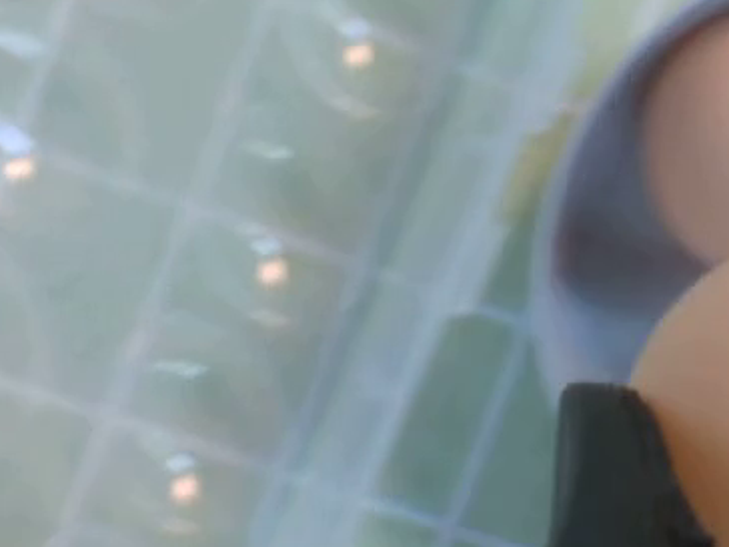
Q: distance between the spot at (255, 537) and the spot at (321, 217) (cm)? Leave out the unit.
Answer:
7.2
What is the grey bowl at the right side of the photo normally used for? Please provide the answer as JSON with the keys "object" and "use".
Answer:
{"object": "grey bowl", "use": "holding food or small items"}
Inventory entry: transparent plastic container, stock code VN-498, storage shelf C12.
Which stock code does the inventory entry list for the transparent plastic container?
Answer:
VN-498
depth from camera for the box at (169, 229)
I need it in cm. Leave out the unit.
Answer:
26.1
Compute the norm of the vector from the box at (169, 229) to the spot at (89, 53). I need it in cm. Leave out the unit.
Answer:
4.0
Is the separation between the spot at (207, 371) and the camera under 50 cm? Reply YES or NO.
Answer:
YES
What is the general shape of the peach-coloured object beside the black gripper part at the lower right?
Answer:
Rounded, like an oval
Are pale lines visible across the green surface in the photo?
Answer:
Yes, they are.
